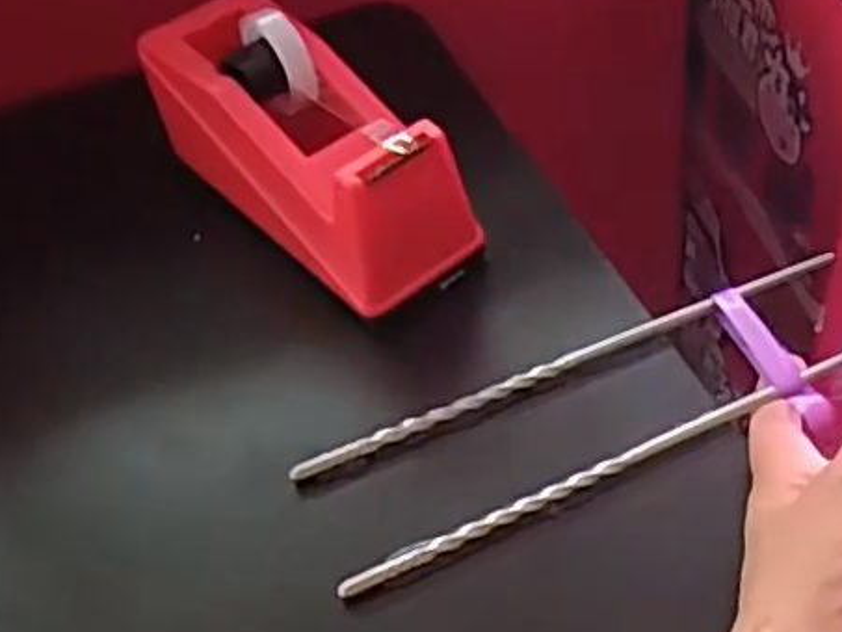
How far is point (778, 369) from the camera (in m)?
0.400
